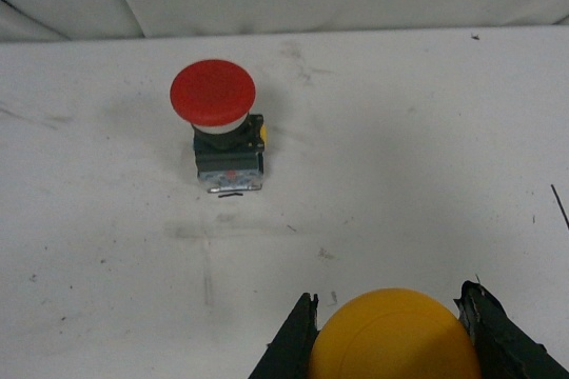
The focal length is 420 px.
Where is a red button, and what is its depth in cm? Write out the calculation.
Pixel: (212, 90)
Opposite edges: (170, 92), (254, 92)
Apparent size = 254 - 170 = 84 px
True size: about 3.7 cm
Depth = focal length * true size / apparent size = 420 * 3.7 / 84 = 18.5 cm
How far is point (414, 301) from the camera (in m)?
0.085
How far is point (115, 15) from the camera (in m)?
0.267
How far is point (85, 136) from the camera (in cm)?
25.6
